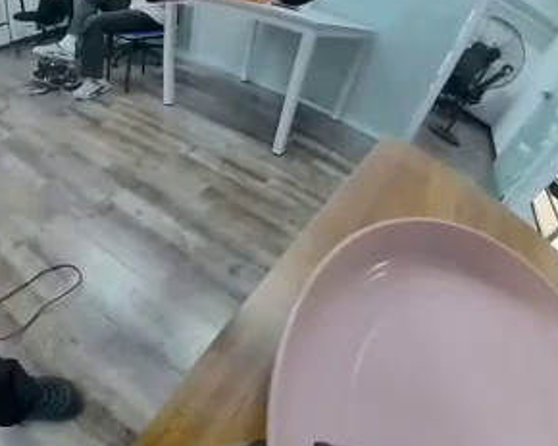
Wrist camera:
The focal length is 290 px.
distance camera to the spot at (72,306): 870 mm
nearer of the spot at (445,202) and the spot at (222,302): the spot at (445,202)
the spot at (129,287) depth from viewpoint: 969 mm
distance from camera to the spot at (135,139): 1623 mm
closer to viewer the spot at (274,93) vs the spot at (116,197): the spot at (116,197)
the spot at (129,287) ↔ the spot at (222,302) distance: 343 mm
